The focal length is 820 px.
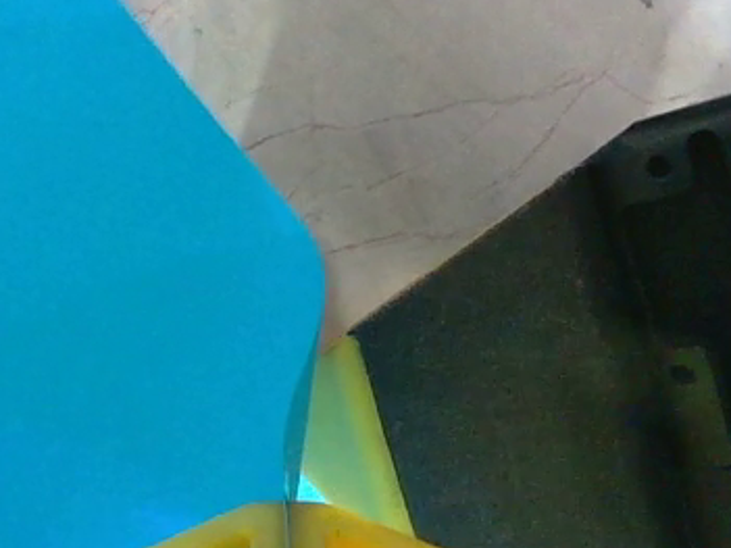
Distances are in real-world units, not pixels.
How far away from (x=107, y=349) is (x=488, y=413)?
0.209 feet

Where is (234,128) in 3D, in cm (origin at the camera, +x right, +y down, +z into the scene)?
(-2.4, -2.7, 14.7)

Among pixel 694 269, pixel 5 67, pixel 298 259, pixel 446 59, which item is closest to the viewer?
pixel 694 269

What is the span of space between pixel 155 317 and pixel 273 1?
0.210ft

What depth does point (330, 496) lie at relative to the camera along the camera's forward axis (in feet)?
0.41

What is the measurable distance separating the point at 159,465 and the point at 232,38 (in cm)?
7.7

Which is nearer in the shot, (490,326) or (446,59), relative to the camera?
(490,326)

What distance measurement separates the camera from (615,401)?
10.1cm

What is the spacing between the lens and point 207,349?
0.463ft

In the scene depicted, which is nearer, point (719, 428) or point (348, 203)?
point (719, 428)

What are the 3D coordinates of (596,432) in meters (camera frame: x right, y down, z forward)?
(0.027, 0.019, 0.102)

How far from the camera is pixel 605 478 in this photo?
10.3 centimetres

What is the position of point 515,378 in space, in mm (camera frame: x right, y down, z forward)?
(18, 13, 105)

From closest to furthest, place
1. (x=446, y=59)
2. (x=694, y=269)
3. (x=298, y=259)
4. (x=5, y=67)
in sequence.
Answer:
1. (x=694, y=269)
2. (x=5, y=67)
3. (x=298, y=259)
4. (x=446, y=59)

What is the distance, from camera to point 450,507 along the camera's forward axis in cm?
11.2

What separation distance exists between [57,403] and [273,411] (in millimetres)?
38

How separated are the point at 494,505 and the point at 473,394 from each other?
0.049ft

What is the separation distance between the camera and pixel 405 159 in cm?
16.6

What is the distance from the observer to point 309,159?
155 mm

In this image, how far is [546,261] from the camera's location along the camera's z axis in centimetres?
10.1

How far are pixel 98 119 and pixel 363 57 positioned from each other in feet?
0.18

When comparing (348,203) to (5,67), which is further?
(348,203)

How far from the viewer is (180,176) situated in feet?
0.46
